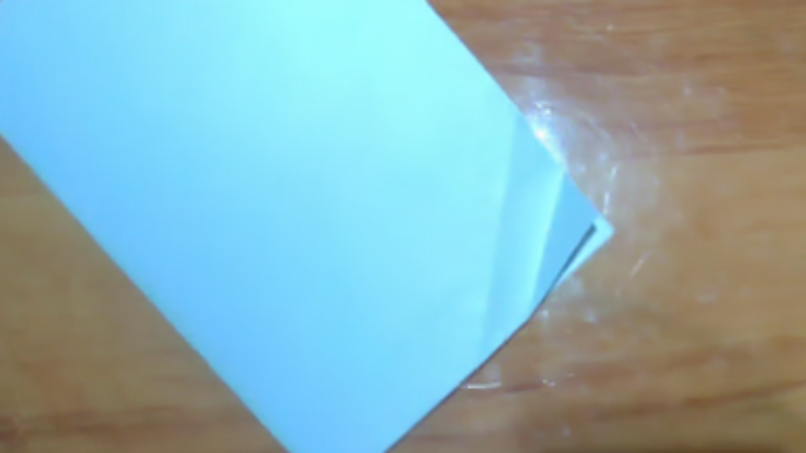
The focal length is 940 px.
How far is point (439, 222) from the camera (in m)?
0.355
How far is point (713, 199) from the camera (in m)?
0.355
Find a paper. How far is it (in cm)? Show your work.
Pixel: (228, 84)
Edges: (131, 276), (429, 8)
Size in pixels = √((429 − 131)² + (276 − 8)²) = 401 px
Physical size ≈ 15.1 cm
Depth = focal length × physical size / size in pixels = 940 × 15.1 / 401 = 35.4 cm
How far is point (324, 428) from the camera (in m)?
0.356
